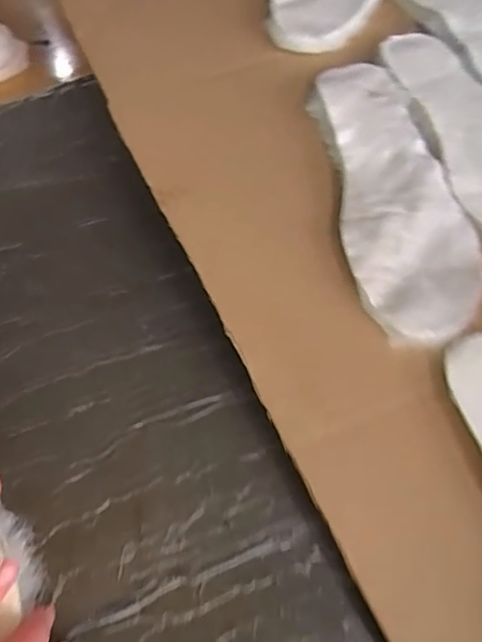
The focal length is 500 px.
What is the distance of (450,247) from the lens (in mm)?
370

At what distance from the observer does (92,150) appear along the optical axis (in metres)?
0.521

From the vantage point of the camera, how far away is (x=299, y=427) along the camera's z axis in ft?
1.025

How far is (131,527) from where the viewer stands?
0.295 m

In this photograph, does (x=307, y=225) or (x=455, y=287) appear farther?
(x=307, y=225)

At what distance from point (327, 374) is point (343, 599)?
133 millimetres

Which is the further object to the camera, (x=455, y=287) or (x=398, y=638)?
(x=455, y=287)

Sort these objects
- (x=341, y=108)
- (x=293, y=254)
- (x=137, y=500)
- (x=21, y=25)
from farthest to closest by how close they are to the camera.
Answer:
1. (x=21, y=25)
2. (x=341, y=108)
3. (x=293, y=254)
4. (x=137, y=500)

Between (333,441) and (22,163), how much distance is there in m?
0.435

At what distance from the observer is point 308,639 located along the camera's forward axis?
0.262m

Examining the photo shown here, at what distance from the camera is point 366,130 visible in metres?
0.435

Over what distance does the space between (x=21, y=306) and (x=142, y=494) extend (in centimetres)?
19.6

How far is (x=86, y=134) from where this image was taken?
0.534 metres

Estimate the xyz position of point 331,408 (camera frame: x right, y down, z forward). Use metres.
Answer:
(0.057, 0.057, 0.321)

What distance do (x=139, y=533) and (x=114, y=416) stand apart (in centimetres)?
8.4

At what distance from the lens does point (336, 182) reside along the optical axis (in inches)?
16.58

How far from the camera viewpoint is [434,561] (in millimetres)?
275

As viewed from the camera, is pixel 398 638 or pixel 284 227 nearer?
pixel 398 638

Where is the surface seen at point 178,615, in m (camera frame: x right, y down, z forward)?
(-0.035, 0.164, 0.265)

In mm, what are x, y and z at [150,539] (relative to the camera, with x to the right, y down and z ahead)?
(-55, 133, 291)

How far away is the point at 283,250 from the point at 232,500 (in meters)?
0.191

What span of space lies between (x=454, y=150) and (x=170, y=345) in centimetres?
27.7

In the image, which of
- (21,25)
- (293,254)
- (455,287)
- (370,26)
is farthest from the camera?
(21,25)
